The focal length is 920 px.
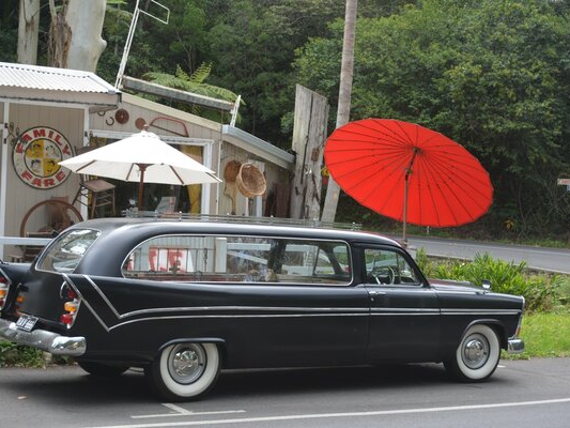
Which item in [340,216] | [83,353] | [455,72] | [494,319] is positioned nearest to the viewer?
[83,353]

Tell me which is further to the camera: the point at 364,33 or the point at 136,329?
the point at 364,33

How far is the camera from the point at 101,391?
28.1 ft

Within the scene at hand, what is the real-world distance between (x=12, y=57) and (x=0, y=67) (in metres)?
20.8

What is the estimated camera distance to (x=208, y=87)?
29.2m

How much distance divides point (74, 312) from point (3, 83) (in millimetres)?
6247

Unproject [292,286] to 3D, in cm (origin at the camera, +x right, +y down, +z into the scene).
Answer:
(7, 69, 877)

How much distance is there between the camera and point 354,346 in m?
9.04

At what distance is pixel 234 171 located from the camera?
683 inches

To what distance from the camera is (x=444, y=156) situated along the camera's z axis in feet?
41.2

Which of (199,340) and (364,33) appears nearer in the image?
(199,340)

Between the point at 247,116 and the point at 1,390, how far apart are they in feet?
113

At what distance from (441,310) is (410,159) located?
3802 mm

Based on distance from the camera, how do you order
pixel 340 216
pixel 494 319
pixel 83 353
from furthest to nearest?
pixel 340 216 > pixel 494 319 > pixel 83 353

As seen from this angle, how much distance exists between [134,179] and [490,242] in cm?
2207

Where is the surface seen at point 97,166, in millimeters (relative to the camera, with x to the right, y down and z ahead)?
(-2692, -685, 13213)

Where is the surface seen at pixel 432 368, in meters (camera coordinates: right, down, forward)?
(1.74, 1.83, 10.80)

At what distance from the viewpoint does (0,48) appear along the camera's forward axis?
34660mm

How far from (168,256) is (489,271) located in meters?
9.22

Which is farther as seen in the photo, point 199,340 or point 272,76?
point 272,76

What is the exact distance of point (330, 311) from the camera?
8.87 m

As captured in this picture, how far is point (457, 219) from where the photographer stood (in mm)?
13246

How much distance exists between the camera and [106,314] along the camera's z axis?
7695 millimetres
